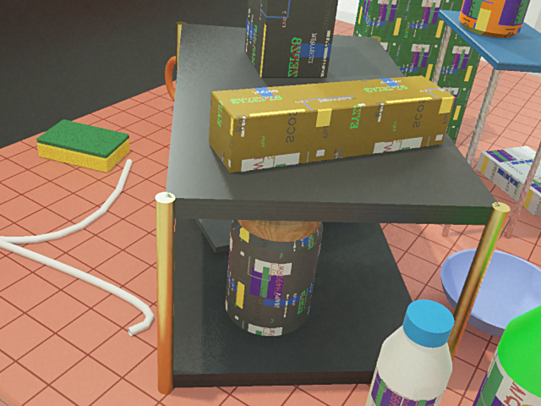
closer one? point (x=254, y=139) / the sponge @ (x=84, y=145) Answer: point (x=254, y=139)
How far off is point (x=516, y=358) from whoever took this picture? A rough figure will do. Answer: approx. 15 inches
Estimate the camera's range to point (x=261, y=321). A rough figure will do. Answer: approx. 19 inches
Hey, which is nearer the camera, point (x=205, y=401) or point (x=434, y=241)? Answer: point (x=205, y=401)
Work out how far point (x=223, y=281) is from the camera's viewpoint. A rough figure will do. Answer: approx. 22 inches
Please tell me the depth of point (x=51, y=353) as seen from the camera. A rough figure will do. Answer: approx. 19 inches
